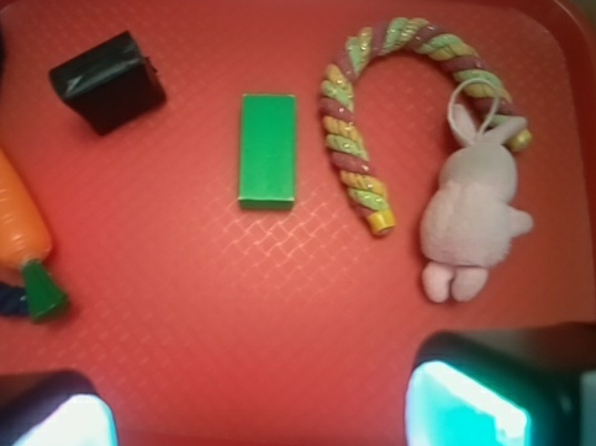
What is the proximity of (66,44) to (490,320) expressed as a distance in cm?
29.3

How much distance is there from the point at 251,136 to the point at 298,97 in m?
0.044

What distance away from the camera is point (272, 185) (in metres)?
0.206

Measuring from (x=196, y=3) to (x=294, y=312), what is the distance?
0.647 feet

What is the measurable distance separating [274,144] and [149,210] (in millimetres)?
76

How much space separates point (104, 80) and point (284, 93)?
3.84 inches

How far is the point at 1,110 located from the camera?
227 mm

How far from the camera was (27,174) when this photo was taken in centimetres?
21.8

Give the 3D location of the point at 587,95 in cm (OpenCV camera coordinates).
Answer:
(17.1, -7.6, 24.2)

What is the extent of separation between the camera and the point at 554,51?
0.840ft

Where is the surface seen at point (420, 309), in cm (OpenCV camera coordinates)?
(6.3, 4.5, 21.2)

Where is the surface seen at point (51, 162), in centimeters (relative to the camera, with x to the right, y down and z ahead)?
(-14.0, -3.6, 22.1)

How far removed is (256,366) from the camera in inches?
7.89

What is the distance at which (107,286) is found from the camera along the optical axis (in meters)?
0.206

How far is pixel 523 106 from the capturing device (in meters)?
0.244

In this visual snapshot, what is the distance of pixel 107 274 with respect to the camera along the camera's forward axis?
0.207m

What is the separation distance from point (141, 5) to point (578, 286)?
0.303 metres

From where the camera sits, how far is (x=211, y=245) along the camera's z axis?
21.4cm
